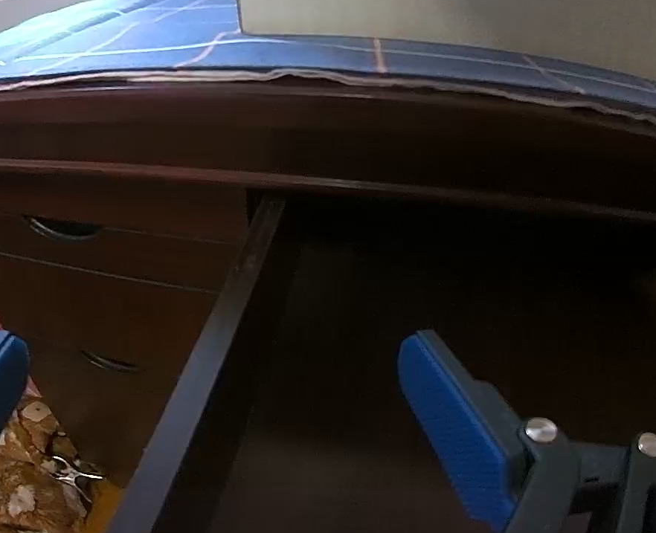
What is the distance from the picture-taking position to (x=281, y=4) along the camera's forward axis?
23.7 centimetres

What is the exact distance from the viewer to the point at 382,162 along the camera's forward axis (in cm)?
19.3

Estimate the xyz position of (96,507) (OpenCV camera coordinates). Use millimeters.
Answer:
(-377, 450, 658)

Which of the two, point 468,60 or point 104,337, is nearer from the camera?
point 468,60

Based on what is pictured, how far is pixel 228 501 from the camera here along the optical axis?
0.548 ft

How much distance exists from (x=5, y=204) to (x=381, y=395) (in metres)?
0.306

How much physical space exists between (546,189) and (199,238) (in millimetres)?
204

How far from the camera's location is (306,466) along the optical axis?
0.183 metres

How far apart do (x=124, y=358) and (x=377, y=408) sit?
284mm

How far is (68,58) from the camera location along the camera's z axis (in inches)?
8.54

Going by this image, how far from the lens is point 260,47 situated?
0.217 metres

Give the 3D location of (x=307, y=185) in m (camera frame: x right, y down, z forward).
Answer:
(-0.009, -0.037, 0.207)

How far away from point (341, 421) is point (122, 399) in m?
0.347

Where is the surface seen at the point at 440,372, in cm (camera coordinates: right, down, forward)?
(3.0, 2.7, 11.5)

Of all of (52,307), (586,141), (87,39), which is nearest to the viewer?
(586,141)

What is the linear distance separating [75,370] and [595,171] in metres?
0.495

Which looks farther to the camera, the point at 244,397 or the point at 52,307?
the point at 52,307

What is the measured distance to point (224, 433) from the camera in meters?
0.164

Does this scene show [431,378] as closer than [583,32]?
Yes

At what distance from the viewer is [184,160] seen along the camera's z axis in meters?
0.205

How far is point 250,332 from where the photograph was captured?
0.186 meters

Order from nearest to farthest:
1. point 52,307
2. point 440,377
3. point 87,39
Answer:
1. point 440,377
2. point 87,39
3. point 52,307

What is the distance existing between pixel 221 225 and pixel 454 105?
157 mm
